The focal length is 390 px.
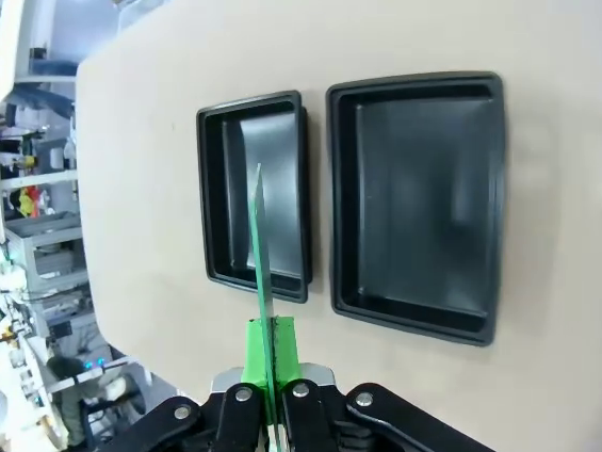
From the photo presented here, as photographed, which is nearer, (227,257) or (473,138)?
(473,138)

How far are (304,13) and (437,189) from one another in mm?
209

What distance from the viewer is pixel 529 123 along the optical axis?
0.235m

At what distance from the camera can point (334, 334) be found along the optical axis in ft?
1.196

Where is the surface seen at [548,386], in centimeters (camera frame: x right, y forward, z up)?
(19.6, 24.2, -12.4)

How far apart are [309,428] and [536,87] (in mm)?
263

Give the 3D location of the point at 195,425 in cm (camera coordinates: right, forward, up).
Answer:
(-2.8, 9.0, -5.3)

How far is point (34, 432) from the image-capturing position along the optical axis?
185.6cm

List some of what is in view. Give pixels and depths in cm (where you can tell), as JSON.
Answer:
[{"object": "trays", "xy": [208, 194], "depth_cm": 40.4}, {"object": "BCB", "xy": [259, 237]}]

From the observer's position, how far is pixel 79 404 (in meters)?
2.168

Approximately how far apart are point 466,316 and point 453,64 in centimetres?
19.4

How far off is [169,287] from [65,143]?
108.01 inches

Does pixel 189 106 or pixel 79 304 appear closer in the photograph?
pixel 189 106

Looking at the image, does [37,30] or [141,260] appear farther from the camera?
[37,30]

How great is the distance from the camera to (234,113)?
0.379m

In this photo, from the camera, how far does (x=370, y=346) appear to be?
34.1 centimetres

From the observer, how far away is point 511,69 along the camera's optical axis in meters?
0.235

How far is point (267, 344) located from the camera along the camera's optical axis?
11.7 centimetres
